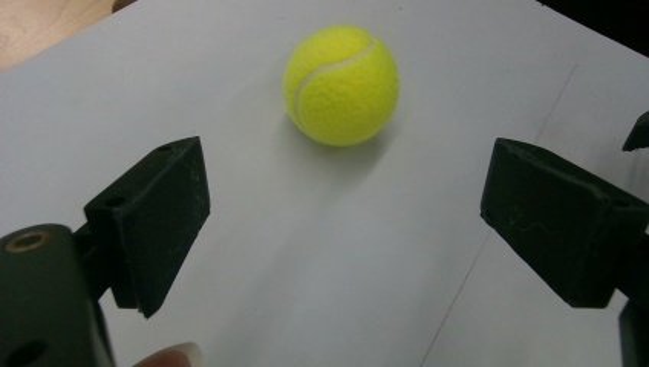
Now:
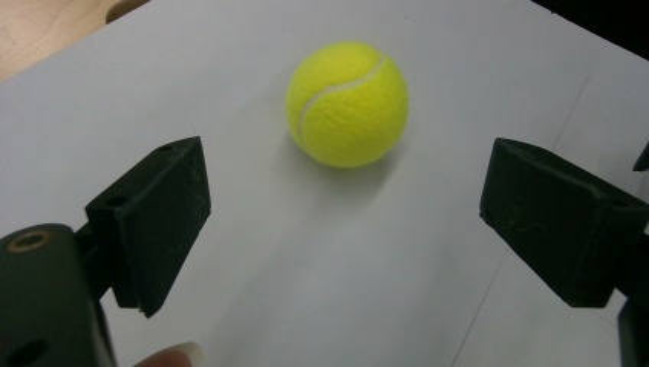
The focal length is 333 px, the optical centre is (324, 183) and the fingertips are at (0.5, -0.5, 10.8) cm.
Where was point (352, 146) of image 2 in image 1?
[346, 122]
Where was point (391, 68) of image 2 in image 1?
[382, 49]
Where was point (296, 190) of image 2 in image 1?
[293, 168]
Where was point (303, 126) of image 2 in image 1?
[300, 104]
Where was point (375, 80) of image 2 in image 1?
[367, 60]
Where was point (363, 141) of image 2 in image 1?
[356, 118]
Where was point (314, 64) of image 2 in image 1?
[310, 46]
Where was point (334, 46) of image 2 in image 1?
[329, 29]
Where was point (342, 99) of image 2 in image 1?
[335, 77]
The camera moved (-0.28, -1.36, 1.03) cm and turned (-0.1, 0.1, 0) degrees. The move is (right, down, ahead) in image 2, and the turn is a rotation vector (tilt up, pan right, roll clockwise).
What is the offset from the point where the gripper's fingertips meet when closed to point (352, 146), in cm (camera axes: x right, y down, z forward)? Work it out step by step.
Same point in image 1: (346, 122)
Lens distortion: small
Without the rotation = (346, 122) rotated by (0.1, -0.1, 0) degrees = (345, 121)
Parallax in y = 121 - 146 = -25 px
Pixels from centre = 121 - 183 = -62 px
Depth = (focal length × move down - pixels from centre × move ahead) / parallax = (333 × (-1.36) - (-62) × 1.03) / (-25) = (-452.88 - (-63.86)) / (-25) = -389.02 / (-25) = 15.6 cm
Right of the camera = (x - centre x) × depth / focal length = (352 - 324) × 15.6 / 333 = 1.3 cm
Down from the camera = (y - centre y) × depth / focal length = (146 - 183) × 15.6 / 333 = -1.7 cm
Offset = (right, down, depth) - fingertips = (1.3, -1.7, 15.6) - (0.5, -0.5, 10.8) = (0.8, -1.2, 4.8) cm
Would the fingertips close on that exact spot? no
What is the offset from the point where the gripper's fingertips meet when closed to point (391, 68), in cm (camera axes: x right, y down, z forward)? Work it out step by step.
Same point in image 1: (382, 49)
Lens distortion: small
Without the rotation = (382, 49) rotated by (0.1, -0.1, 0) degrees = (381, 48)
Parallax in y = 48 - 68 = -20 px
Pixels from centre = 48 - 183 = -135 px
Depth = (focal length × move down - pixels from centre × move ahead) / parallax = (333 × (-1.36) - (-135) × 1.03) / (-20) = (-452.88 - (-139.05)) / (-20) = -313.83 / (-20) = 15.7 cm
Right of the camera = (x - centre x) × depth / focal length = (391 - 324) × 15.7 / 333 = 3.2 cm
Down from the camera = (y - centre y) × depth / focal length = (68 - 183) × 15.7 / 333 = -5.4 cm
Offset = (right, down, depth) - fingertips = (3.2, -5.4, 15.7) - (0.5, -0.5, 10.8) = (2.7, -4.9, 4.9) cm
Would the fingertips close on that exact spot? no
